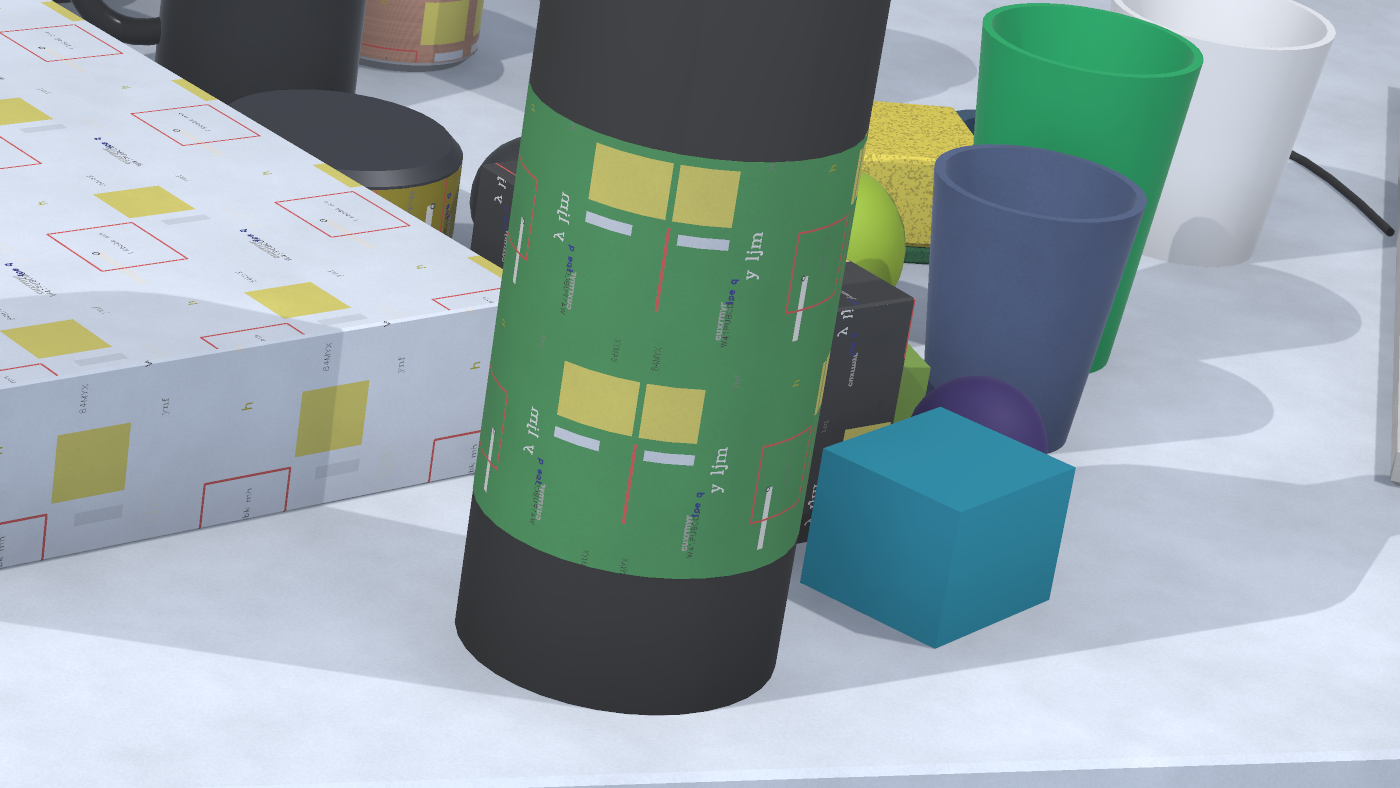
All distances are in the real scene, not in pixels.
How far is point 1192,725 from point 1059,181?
235 millimetres

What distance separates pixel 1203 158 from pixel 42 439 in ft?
1.653

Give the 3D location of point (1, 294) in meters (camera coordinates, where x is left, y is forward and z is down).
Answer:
(0.192, 1.090, -0.027)

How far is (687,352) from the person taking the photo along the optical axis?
994 millimetres

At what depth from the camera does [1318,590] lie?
117.2 centimetres

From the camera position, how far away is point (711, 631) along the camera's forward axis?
1031 millimetres

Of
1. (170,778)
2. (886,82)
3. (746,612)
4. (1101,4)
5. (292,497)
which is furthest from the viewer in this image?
(1101,4)

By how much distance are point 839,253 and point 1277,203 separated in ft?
1.700

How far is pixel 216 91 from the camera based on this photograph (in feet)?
4.594

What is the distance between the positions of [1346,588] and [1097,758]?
15.8cm

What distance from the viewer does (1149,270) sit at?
4.617ft

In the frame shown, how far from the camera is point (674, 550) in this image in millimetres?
1016

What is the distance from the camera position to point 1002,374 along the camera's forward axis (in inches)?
47.93

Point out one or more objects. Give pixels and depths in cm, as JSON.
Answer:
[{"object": "cup", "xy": [1233, 120], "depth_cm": 138.9}]

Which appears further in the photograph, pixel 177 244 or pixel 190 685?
pixel 177 244

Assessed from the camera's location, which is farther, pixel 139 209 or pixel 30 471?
pixel 139 209

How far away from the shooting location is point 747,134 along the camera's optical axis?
3.193ft

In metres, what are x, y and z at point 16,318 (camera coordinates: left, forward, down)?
(0.186, 1.076, -0.021)
